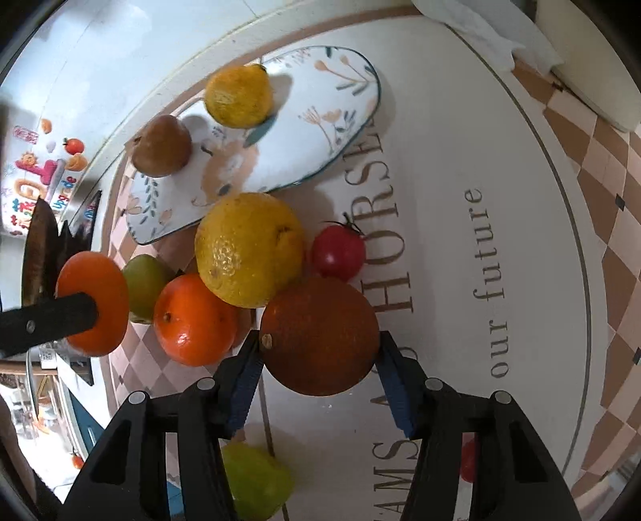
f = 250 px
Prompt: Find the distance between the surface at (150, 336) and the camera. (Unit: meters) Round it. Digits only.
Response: 0.21

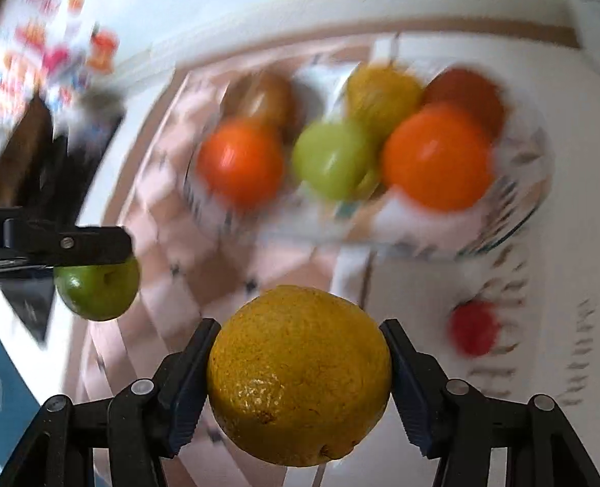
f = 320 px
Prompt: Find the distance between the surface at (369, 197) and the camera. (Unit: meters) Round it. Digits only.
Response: 0.19

